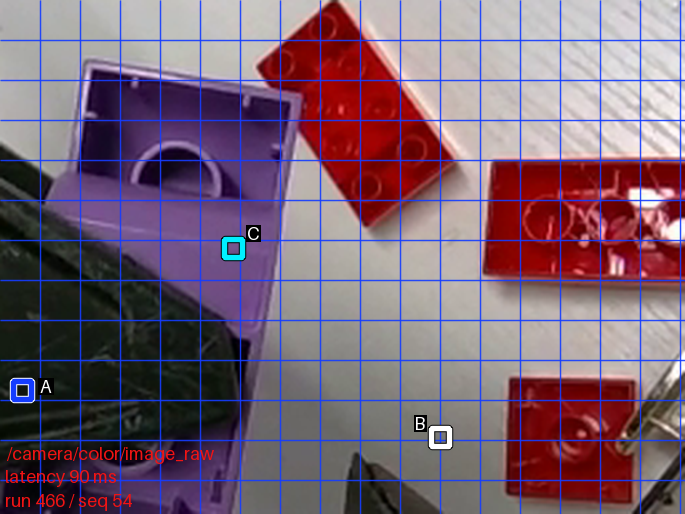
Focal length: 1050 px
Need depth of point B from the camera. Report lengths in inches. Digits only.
12.3
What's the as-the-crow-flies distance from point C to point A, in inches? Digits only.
1.3
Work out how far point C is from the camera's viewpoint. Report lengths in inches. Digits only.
5.3
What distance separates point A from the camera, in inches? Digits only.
4.8
